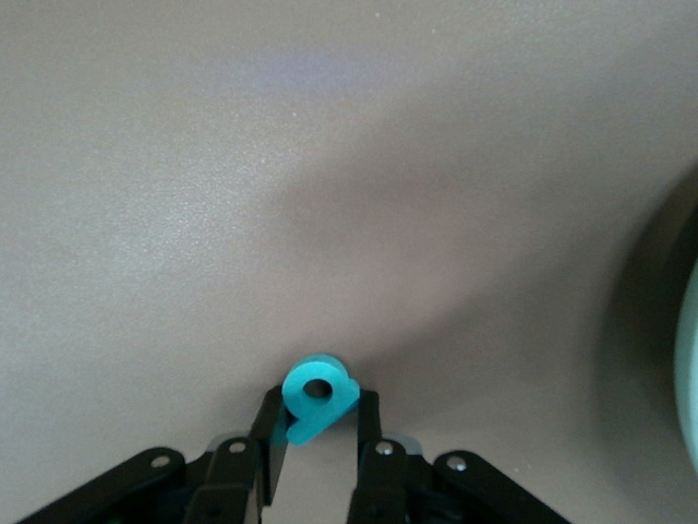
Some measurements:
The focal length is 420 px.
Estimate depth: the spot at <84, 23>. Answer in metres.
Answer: Approximately 0.14 m
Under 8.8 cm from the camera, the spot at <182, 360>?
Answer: Nope
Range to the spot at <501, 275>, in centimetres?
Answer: Approximately 15 cm
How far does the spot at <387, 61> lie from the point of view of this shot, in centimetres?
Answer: Approximately 14 cm
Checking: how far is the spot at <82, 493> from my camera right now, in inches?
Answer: Approximately 4 in
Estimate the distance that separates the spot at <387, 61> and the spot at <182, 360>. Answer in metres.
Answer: Approximately 0.13 m
